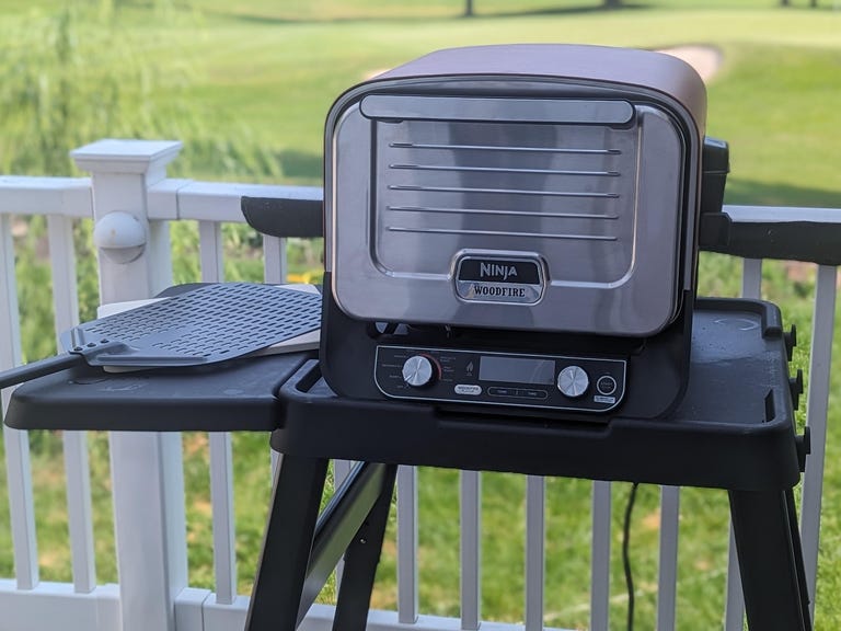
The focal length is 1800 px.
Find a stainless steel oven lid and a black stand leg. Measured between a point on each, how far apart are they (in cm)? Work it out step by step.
Stainless steel oven lid: pixel (513, 204), depth: about 194.4 cm
Black stand leg: pixel (364, 561), depth: about 272.1 cm
Gap across the image: about 52.6 cm
Depth gap = 272.1 - 194.4 = 77.7 cm
Distance = sqrt(gap across the image^2 + depth gap^2) = sqrt(52.6^2 + 77.7^2) = 93.8 cm
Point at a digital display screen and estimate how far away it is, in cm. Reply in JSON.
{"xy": [516, 369], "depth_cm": 200.2}
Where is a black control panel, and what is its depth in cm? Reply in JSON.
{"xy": [499, 377], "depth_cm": 200.4}
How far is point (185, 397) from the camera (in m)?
2.031
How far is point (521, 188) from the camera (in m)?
1.937
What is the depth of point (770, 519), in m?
1.973
